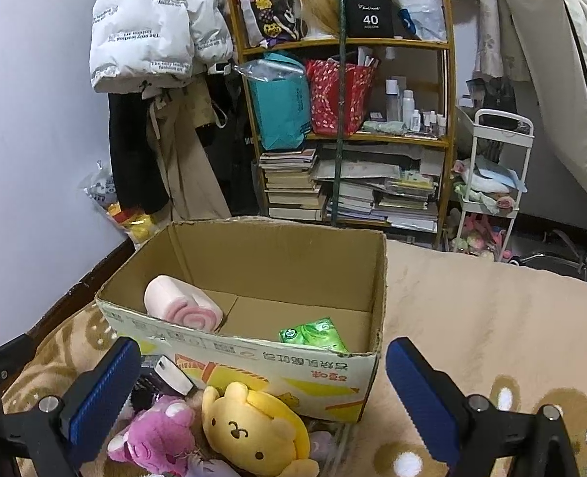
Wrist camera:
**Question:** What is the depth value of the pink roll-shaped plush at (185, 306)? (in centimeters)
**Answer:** 27.5 centimeters

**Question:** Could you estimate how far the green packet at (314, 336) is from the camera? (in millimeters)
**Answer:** 270 millimeters

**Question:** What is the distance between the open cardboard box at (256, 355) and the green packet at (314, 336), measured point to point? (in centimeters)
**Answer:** 9.3 centimeters

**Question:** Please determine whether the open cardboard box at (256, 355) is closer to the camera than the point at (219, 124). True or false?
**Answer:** True

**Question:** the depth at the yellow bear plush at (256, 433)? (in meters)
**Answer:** 0.179 meters

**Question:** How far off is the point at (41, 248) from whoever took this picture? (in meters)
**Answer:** 0.818 meters

